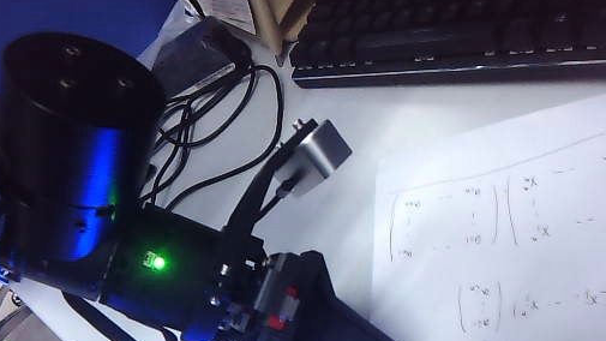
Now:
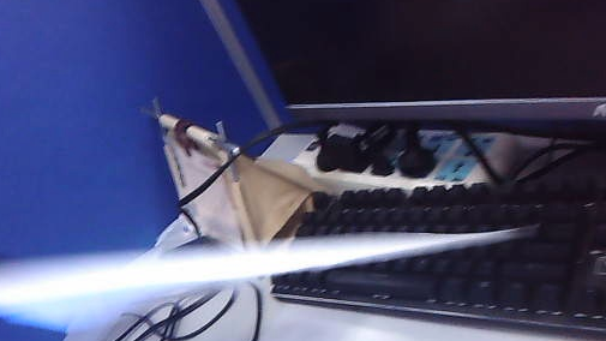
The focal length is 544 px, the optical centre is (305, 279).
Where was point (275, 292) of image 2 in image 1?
[297, 76]
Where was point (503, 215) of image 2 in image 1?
out of view
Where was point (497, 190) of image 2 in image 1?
out of view
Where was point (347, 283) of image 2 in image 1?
[382, 49]
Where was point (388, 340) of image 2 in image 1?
[434, 114]
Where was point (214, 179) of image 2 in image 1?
out of view
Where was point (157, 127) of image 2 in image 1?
out of view
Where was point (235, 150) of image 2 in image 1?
out of view
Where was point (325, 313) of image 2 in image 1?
[357, 94]
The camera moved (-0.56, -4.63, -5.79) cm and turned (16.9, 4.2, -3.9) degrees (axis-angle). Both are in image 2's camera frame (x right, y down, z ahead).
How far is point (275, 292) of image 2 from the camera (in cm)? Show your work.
In image 1: (297, 76)
Lens distortion: small
Corrected for the turn = (297, 76) rotated by (-16.9, -4.2, 3.9) degrees = (266, 243)
Shift in y = 243 - 292 = -49 px
Pixels from centre = 243 - 279 = -36 px
Depth = (focal length × move down - pixels from centre × move ahead) / shift = (544 × (-4.63) - (-36) × (-5.79)) / (-49) = (-2518.72 - 208.44) / (-49) = -2727.16 / (-49) = 55.7 cm
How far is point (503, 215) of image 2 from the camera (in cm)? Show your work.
In image 1: out of view, so can't triangulate
Depth ≈ 45.9 cm
